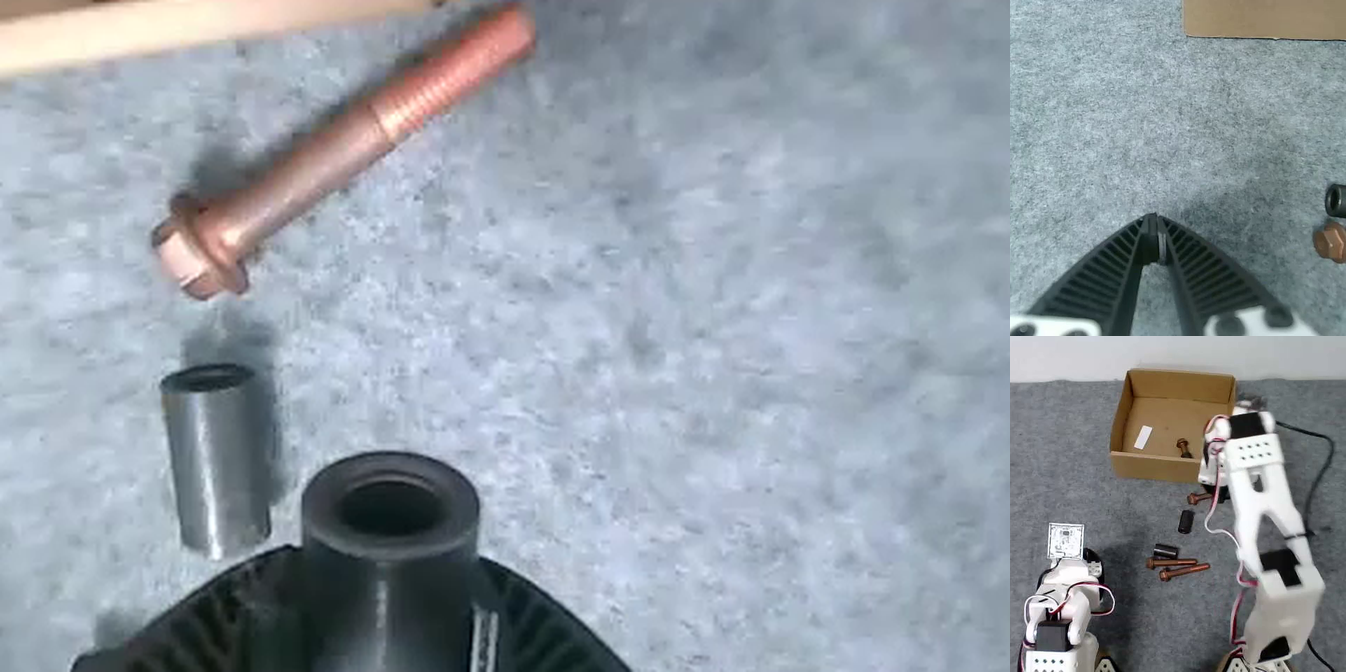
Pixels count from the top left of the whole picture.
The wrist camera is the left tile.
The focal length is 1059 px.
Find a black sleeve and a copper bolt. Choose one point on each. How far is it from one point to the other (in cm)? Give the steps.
Black sleeve: pixel (382, 658), depth: about 11.5 cm
Copper bolt: pixel (342, 154), depth: about 18.2 cm
Offset in the image plane: about 7.1 cm
Depth offset = 18.2 - 11.5 = 6.7 cm
Distance = sqrt(offset in the image plane^2 + depth offset^2) = sqrt(7.1^2 + 6.7^2) = 9.8 cm
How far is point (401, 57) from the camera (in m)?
0.184
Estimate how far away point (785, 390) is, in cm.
20.3
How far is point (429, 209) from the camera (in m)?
0.194
